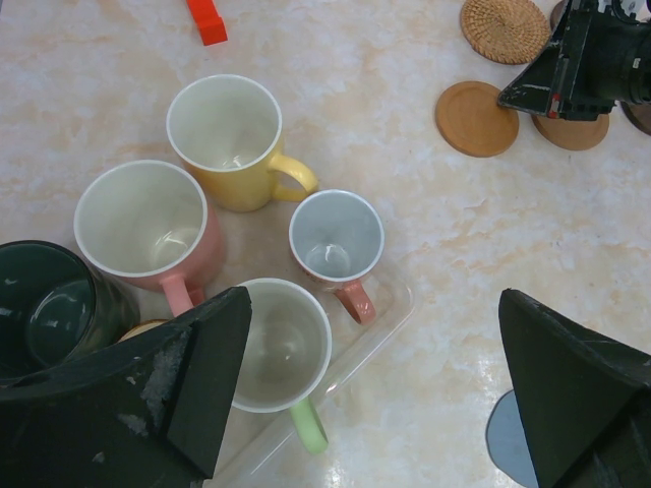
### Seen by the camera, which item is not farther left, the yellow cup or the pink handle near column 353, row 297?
the pink handle

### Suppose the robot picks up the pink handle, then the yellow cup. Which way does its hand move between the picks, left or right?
left

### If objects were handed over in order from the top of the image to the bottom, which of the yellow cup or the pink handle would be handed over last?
the pink handle

